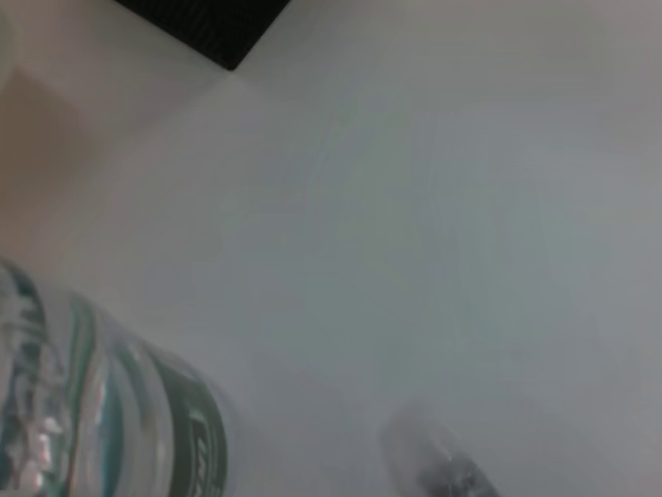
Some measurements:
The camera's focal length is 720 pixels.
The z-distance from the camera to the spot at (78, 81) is 0.239 meters.
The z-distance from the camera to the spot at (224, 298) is 0.214 meters.
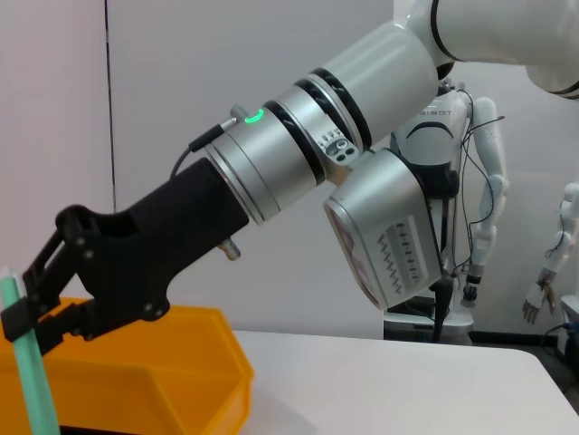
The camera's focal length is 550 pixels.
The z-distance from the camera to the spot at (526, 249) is 2.593 meters.
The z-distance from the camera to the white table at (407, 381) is 0.641 meters.
